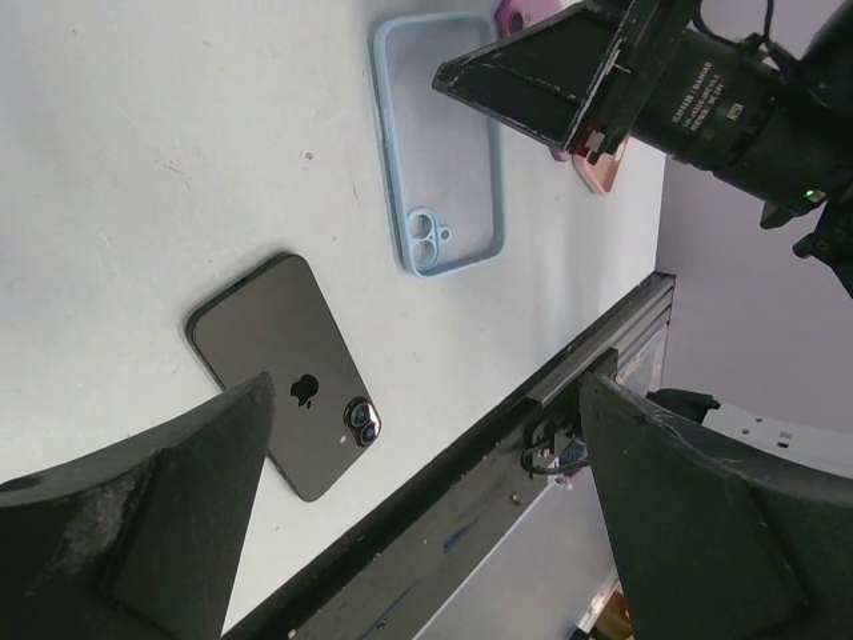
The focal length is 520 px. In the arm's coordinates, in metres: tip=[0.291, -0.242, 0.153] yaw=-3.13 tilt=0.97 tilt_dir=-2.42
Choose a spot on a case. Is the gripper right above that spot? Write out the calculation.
Case: at (443, 146)
Going straight down, the gripper lands at: (202, 301)
Error right in the picture ≈ 0.170 m
Error up in the picture ≈ 0.069 m
Picture right, in the arm's axes = (cos(yaw), sin(yaw)) = (cos(-3.13), sin(-3.13)) = (-1.000, -0.012)
Picture up, in the arm's axes = (-sin(yaw), cos(yaw)) = (0.012, -1.000)
Move = error right * picture right + error up * picture up = 0.170 * (-1.000, -0.012) + 0.069 * (0.012, -1.000) = (-0.169, -0.071) m
Goal = tip + move = (0.291, -0.242) + (-0.169, -0.071) = (0.122, -0.313) m
Distance to move = sqrt((-0.169)^2 + (-0.071)^2) = 0.183 m
Lined up (within 0.02 m)? 0.183 >= 0.02, so no
